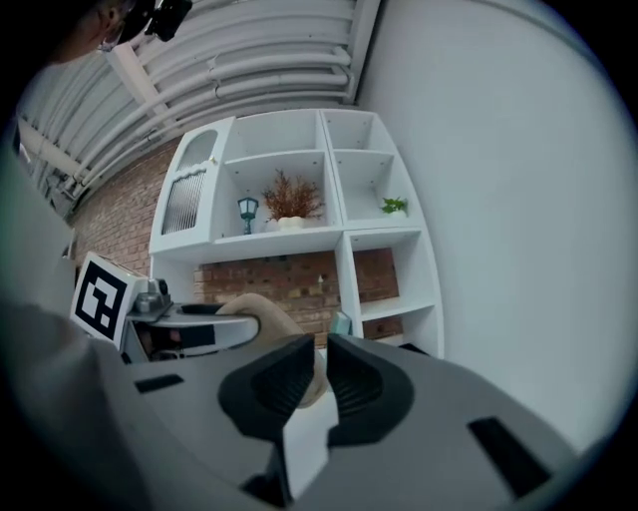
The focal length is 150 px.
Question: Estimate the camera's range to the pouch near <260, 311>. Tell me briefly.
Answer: About 152 millimetres.

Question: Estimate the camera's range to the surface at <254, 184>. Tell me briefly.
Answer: About 599 millimetres.

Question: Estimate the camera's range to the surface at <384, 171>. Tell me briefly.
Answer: About 599 millimetres.

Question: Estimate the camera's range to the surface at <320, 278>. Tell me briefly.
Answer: About 706 millimetres.

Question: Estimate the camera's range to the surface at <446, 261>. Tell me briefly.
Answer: About 437 millimetres.

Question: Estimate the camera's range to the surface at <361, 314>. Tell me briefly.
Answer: About 397 millimetres.

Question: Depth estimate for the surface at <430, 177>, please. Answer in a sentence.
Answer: That's 459 millimetres.

